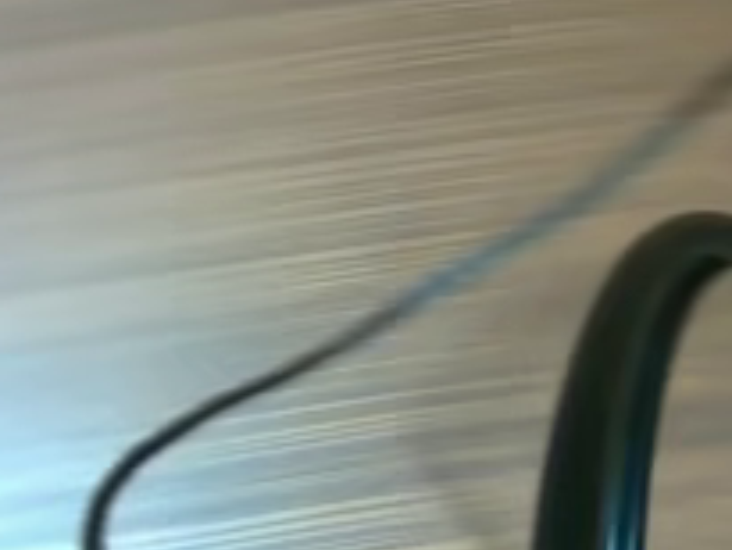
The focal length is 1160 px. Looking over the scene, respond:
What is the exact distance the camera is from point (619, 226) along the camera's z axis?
301 mm

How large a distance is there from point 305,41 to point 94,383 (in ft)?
0.360

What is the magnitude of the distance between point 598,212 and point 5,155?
0.543 ft

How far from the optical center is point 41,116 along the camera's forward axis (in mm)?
352

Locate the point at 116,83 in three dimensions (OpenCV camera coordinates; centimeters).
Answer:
(-6.7, -5.3, 35.1)

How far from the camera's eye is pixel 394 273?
31.2 cm

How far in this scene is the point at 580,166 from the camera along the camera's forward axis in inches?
12.18

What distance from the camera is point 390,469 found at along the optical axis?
0.968 ft

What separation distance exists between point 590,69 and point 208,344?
0.126 metres

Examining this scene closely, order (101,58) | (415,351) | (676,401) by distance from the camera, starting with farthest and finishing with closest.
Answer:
(101,58), (415,351), (676,401)

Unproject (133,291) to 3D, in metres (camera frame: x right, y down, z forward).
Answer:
(-0.059, 0.005, 0.328)

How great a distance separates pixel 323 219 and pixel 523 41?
7.5 cm

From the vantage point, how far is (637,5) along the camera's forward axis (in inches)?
12.64

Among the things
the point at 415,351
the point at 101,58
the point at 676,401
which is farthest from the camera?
the point at 101,58

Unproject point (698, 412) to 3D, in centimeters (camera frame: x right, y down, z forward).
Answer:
(8.3, 3.4, 28.0)

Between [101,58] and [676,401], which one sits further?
[101,58]

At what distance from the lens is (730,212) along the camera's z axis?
294mm

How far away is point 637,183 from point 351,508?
11.2cm

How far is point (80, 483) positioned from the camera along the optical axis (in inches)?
12.34

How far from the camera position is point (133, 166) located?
341 mm

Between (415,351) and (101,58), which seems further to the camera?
(101,58)

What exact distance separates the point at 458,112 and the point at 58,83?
115 millimetres
